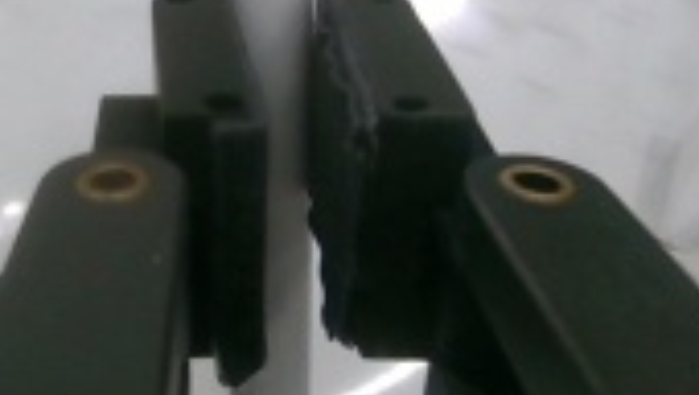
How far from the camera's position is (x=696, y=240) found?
23.1 centimetres

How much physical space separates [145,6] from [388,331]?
0.12 m

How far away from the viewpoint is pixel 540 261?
7.3 cm

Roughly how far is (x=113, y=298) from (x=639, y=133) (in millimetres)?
188

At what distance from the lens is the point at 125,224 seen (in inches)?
2.79

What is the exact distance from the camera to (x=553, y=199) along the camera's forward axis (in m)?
0.08

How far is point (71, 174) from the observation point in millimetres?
76

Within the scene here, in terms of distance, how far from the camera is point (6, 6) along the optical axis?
0.570 ft

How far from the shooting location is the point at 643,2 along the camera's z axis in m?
0.23

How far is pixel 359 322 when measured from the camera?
9.3 centimetres

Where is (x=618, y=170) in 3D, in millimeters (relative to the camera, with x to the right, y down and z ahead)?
(63, -7, 225)

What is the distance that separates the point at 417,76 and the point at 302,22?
0.069 ft

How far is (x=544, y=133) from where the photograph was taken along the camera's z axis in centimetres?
21.8

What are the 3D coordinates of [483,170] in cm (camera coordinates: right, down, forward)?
(1.2, -0.3, 8.4)

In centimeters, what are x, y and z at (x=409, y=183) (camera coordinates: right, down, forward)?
(0.5, -0.1, 8.6)
